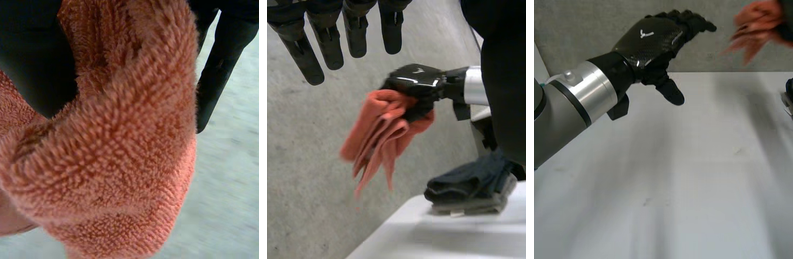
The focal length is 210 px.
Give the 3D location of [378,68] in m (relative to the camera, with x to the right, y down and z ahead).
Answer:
(-0.090, -0.307, 1.064)

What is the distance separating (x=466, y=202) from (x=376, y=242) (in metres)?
0.319

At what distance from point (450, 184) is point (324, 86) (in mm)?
567

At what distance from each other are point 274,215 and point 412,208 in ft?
1.552

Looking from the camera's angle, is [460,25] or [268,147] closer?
[268,147]

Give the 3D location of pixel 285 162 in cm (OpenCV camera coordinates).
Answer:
(-32.8, 9.7, 62.5)

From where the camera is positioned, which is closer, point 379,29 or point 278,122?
point 278,122

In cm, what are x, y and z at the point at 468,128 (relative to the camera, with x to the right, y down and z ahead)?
(55.4, -1.0, 163.7)

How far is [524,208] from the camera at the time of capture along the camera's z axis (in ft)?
1.724

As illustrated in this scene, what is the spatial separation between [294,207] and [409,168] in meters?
0.542

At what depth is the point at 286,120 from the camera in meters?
0.662

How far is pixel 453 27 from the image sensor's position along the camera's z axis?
6.826 feet

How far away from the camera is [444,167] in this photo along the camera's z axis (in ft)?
4.059

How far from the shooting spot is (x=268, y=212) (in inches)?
21.95

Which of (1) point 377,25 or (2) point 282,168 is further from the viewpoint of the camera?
(1) point 377,25

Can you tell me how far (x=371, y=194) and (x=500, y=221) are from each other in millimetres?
462

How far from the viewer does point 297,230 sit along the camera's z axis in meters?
0.593

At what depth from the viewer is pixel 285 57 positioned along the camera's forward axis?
72.3 centimetres

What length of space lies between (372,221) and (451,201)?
1.071 ft

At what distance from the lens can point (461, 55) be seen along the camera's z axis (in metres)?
2.007

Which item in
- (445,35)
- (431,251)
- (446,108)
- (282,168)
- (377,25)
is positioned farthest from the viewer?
(445,35)

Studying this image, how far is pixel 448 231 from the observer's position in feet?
1.851

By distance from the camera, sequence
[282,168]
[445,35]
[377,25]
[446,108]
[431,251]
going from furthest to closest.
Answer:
[445,35], [446,108], [377,25], [282,168], [431,251]
